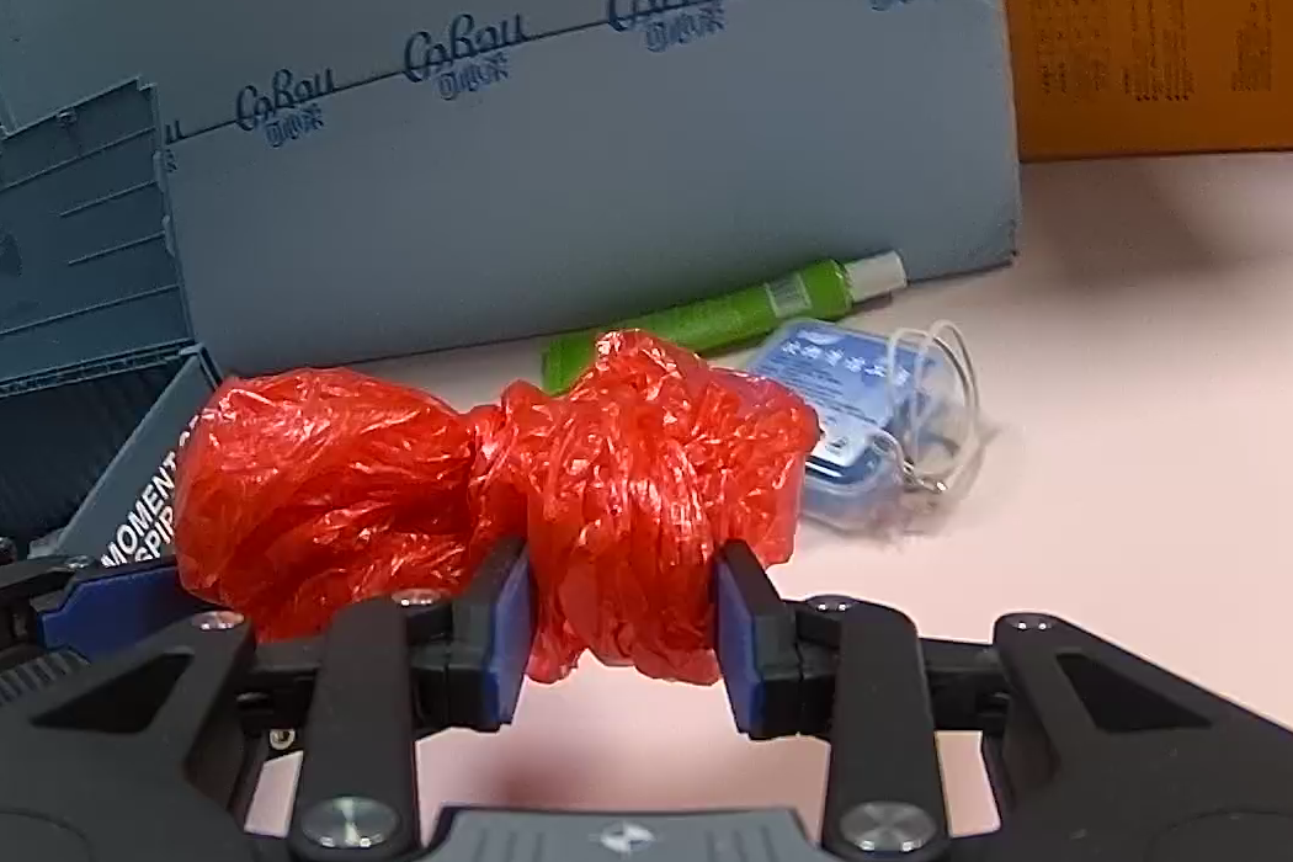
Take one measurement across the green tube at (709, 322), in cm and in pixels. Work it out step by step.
True size ≈ 16.3 cm
Edges: (542, 369), (902, 269)
Apparent size = √((902 − 542)² + (369 − 269)²) = 374 px
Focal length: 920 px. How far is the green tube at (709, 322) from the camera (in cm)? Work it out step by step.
Distance = focal length × true size ÷ apparent size = 920 × 16.3 ÷ 374 = 40.1 cm
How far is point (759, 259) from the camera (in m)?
0.392
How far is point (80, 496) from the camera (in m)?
0.352
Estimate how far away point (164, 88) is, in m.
0.381
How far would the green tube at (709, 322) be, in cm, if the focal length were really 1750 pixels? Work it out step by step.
Distance = focal length × true size ÷ apparent size = 1750 × 16.3 ÷ 374 = 76.3 cm
